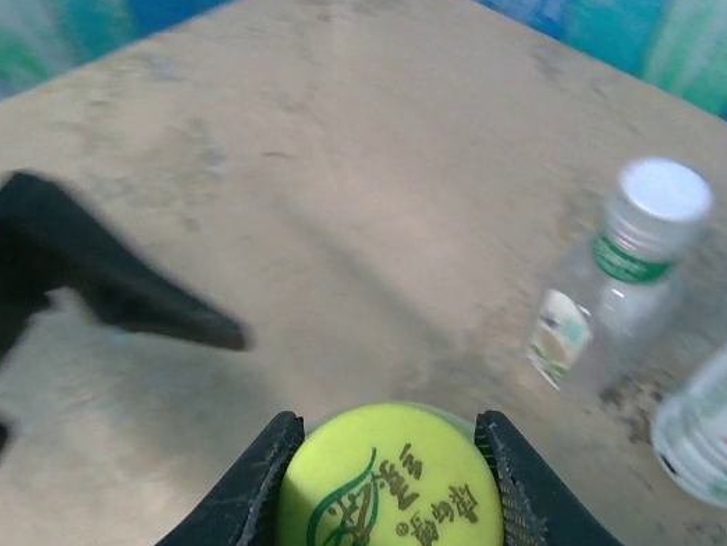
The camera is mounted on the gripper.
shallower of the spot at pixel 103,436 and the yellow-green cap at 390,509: the yellow-green cap at 390,509
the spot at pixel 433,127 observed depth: 502 millimetres
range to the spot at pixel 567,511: 62 millimetres
